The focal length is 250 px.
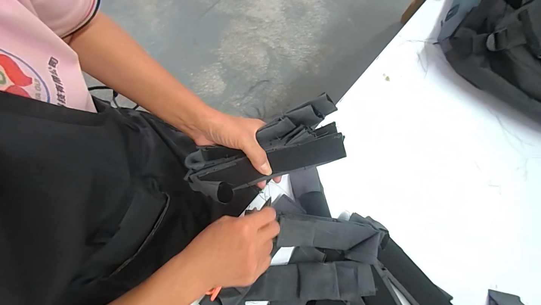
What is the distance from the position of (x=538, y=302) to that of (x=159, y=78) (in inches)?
26.39

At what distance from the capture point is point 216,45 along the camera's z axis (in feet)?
4.480

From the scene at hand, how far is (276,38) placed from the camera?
1.366 metres

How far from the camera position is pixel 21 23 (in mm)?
170

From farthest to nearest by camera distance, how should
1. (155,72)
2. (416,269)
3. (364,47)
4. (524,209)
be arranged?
1. (364,47)
2. (524,209)
3. (416,269)
4. (155,72)

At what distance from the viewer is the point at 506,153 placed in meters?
0.458

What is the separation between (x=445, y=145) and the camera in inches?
18.29

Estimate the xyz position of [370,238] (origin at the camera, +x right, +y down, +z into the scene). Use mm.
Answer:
(142, 123, 360)

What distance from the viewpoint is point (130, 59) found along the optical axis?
0.295 m

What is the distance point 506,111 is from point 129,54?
61.9 centimetres

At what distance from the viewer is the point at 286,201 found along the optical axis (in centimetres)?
39.9

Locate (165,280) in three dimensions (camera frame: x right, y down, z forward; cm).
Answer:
(-10.7, 13.1, 25.8)

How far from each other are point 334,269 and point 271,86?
1068 millimetres

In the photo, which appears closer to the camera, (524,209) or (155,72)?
(155,72)

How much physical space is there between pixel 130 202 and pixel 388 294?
1.300 ft

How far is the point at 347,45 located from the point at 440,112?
1.002 metres

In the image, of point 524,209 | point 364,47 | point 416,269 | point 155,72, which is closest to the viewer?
point 155,72

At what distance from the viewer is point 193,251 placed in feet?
0.892

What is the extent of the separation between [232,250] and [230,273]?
2.3cm

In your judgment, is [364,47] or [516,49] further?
[364,47]

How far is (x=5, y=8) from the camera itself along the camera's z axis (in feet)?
0.529

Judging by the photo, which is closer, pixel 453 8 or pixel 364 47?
pixel 453 8

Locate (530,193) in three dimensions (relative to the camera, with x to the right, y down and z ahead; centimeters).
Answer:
(46.8, 7.3, 45.4)
